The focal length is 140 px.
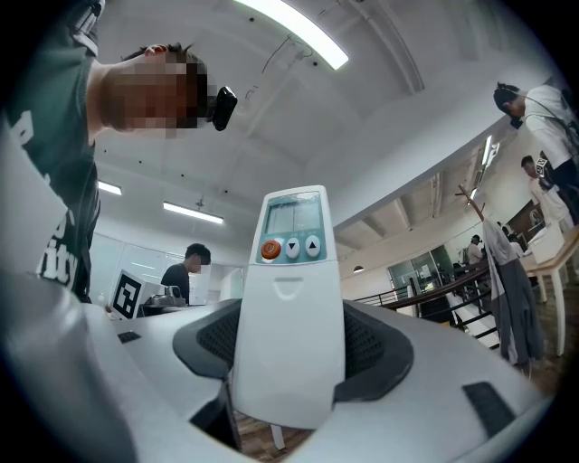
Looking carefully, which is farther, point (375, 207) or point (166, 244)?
point (166, 244)

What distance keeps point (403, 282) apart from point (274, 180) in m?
6.996

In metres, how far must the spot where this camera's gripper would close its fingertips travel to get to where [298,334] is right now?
0.042

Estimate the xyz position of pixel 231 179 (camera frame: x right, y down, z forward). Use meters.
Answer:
(-1.309, -1.165, 2.833)

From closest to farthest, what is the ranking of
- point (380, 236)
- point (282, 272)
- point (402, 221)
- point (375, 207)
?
point (282, 272), point (375, 207), point (402, 221), point (380, 236)

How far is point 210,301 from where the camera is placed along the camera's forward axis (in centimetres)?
310.8

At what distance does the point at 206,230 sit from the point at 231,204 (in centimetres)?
99.2

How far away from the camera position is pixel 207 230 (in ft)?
11.292

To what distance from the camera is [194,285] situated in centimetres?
275.9

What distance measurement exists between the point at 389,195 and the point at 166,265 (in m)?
4.473

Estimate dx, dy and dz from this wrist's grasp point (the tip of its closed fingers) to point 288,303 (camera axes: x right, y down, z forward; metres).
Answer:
(0.006, -0.008, -0.028)

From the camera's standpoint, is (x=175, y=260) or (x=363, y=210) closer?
(x=363, y=210)

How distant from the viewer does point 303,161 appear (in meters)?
2.709

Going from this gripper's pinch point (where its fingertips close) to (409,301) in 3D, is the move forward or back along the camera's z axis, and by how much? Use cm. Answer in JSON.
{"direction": "forward", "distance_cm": 91.5}

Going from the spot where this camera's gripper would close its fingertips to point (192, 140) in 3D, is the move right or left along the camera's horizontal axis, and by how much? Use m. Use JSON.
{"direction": "left", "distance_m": 1.793}

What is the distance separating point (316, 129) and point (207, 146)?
2050 mm

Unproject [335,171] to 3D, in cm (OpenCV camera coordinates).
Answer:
(81.5, -106.7, 225.2)

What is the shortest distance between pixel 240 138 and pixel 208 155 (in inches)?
29.12

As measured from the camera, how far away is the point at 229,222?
391.9cm

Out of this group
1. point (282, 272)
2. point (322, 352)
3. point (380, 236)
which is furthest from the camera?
point (380, 236)

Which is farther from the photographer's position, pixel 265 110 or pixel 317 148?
pixel 317 148

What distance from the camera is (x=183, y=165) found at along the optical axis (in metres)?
2.296

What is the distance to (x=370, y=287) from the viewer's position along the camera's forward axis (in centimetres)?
595.9

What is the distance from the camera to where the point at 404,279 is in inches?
198.56

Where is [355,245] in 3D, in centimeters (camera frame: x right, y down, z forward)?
(331.5, 71.3, 639.0)

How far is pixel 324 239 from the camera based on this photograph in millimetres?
95

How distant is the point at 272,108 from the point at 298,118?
1.584ft
